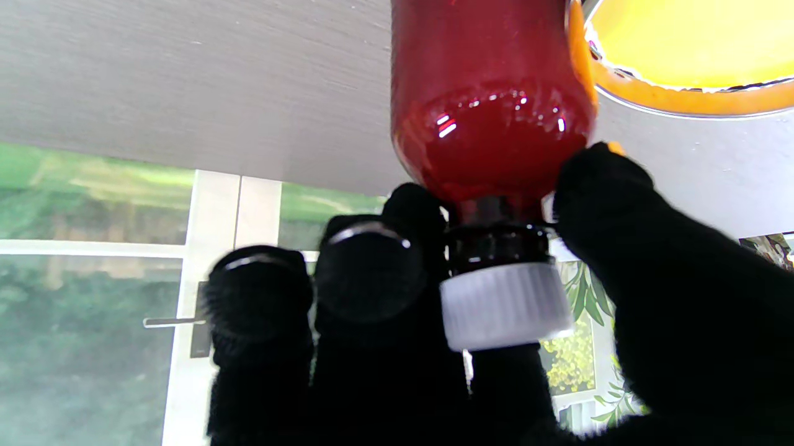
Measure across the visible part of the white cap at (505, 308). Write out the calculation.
Real size ~ 1.7 cm
Edges: (499, 265), (512, 346)
Apparent size = sqrt((512 - 499)**2 + (346 - 265)**2) = 82 px
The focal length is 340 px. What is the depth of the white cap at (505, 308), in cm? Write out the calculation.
Distance = focal length * real size / apparent size = 340 * 1.7 / 82 = 7.0 cm
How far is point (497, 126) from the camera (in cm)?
7.8
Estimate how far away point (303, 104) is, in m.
0.236
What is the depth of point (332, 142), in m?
0.291
